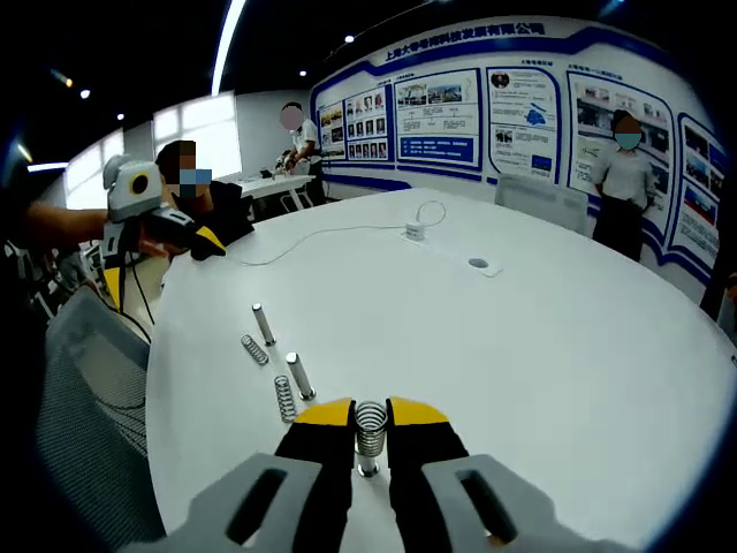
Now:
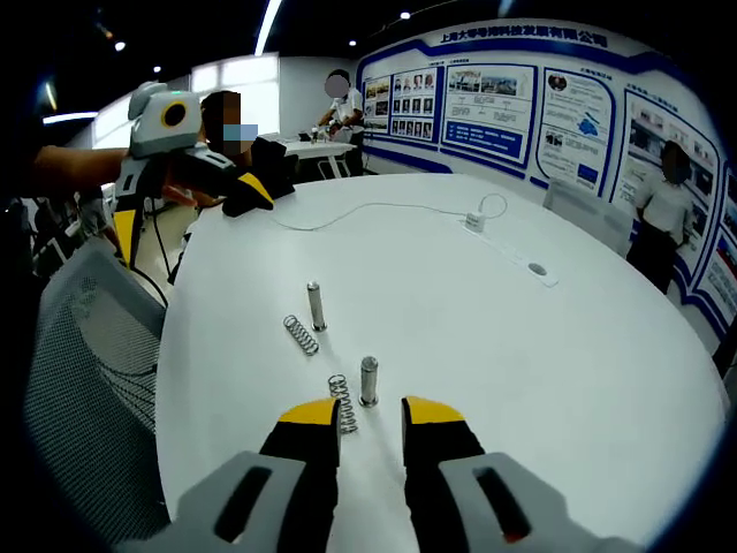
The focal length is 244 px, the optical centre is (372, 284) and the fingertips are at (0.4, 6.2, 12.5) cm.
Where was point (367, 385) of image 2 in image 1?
[300, 378]
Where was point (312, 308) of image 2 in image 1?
[260, 326]
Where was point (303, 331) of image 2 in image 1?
[257, 347]
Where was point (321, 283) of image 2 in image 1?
[266, 305]
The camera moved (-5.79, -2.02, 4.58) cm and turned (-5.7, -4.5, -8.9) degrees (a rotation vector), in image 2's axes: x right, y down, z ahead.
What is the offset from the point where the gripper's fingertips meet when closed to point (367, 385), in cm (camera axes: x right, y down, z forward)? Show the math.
In image 1: (300, 378)
Lens distortion: too large to triangulate
Depth by eye ≈ 16.7 cm
Right of the camera ≈ -0.4 cm
Down from the camera ≈ 7.3 cm
Offset = (right, down, depth) - fingertips = (-0.4, 7.3, 16.7) - (0.4, 6.2, 12.5) = (-0.8, 1.1, 4.2) cm
Would the fingertips close on that exact spot? no
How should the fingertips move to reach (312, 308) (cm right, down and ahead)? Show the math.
In image 1: (260, 326)
Lens distortion: too large to triangulate
Depth by eye ≈ 23.5 cm
Right of the camera = (x - centre x) × depth / focal length = (312 - 372) × 23.5 / 244 = -5.8 cm
Down from the camera = (y - centre y) × depth / focal length = (308 - 284) × 23.5 / 244 = 2.3 cm
Offset = (right, down, depth) - fingertips = (-5.8, 2.3, 23.5) - (0.4, 6.2, 12.5) = (-6.2, -3.9, 11.0) cm
Would the fingertips close on that exact spot? no
